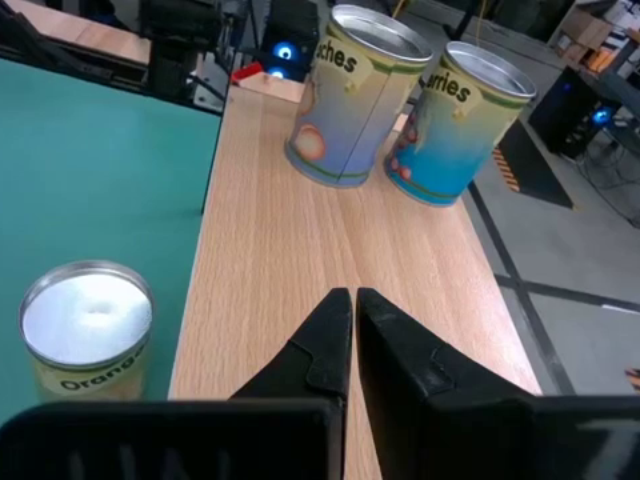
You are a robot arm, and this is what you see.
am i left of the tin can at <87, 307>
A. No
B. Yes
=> A.
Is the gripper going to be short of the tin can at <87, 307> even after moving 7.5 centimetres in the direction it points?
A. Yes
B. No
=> A.
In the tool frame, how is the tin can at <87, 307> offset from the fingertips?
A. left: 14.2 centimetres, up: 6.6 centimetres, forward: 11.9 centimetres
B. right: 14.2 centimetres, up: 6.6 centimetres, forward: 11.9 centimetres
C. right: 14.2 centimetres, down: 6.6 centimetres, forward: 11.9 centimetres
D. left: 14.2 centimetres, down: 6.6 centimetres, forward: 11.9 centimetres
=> D.
